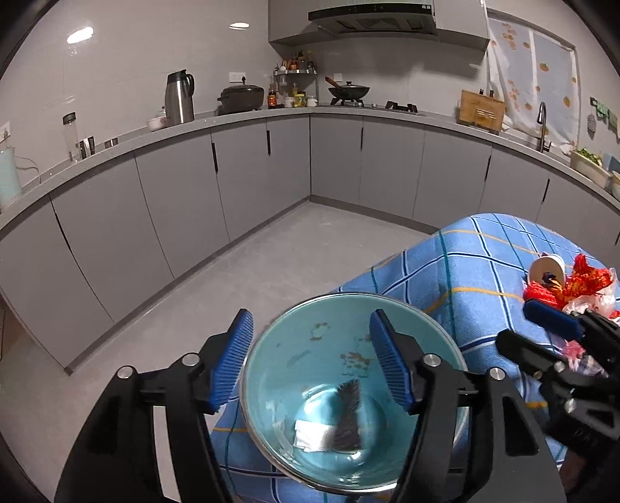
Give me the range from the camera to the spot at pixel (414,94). 145.0cm
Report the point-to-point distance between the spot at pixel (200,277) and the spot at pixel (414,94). 200.4cm
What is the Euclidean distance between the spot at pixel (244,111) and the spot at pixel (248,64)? 64.7cm
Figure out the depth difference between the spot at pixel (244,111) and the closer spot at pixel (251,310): 26.4cm
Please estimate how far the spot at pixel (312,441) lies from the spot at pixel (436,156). 147.0cm
